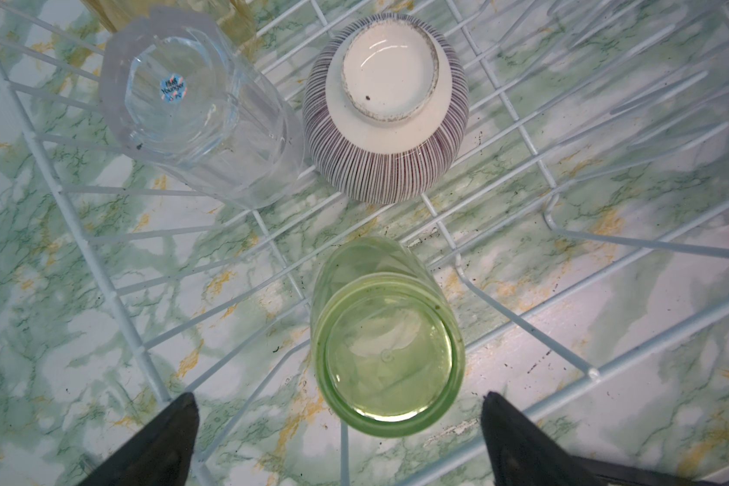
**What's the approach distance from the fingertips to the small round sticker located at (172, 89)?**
around 8.4 centimetres

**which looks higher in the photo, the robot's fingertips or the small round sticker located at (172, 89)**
the small round sticker located at (172, 89)

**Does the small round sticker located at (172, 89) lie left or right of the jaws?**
left

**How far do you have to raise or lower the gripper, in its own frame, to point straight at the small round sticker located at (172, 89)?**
up 8.6 centimetres

